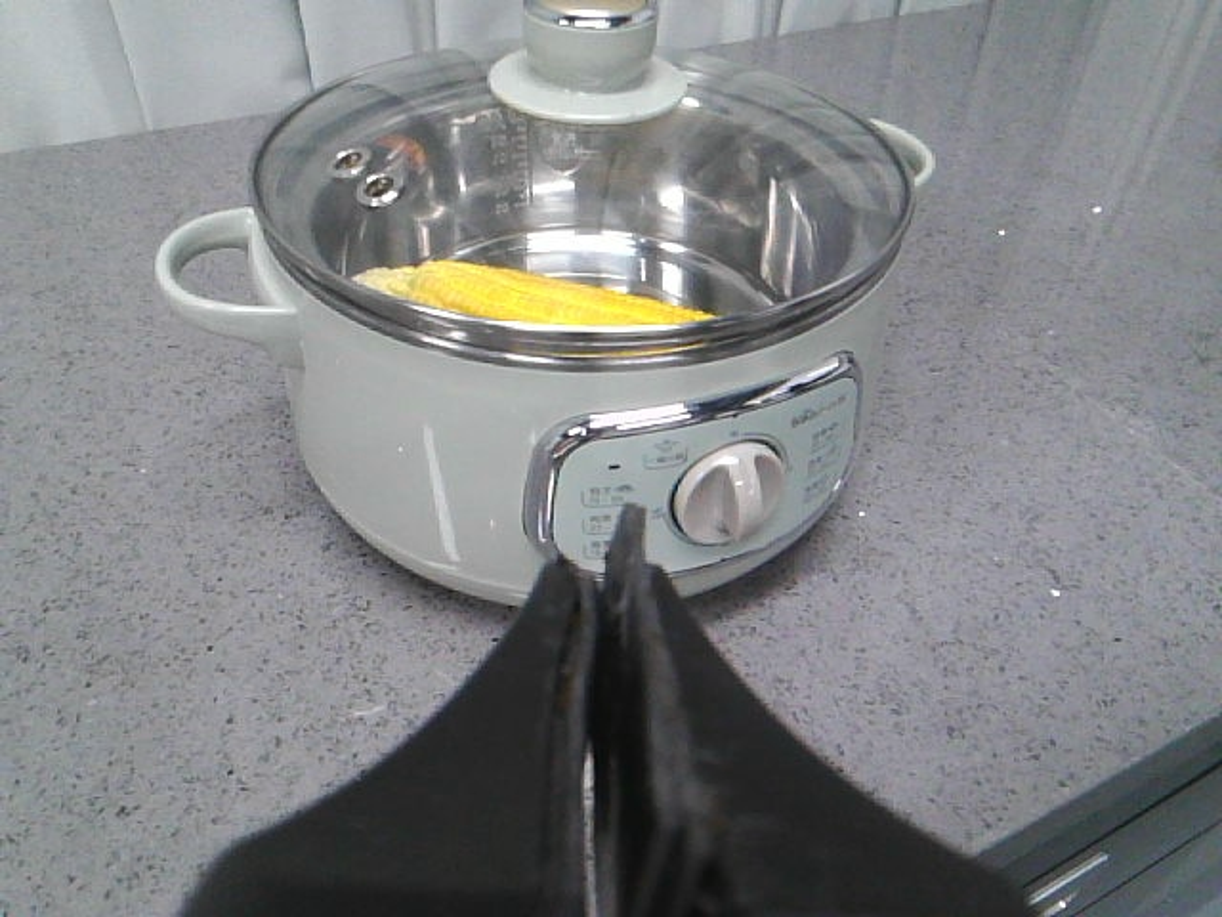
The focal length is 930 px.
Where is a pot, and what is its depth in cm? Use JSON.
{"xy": [485, 447], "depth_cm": 28.7}
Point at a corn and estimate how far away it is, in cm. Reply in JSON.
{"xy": [485, 291], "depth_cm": 35.9}
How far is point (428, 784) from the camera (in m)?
0.064
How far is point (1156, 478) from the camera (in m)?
0.422
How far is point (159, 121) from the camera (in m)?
0.662
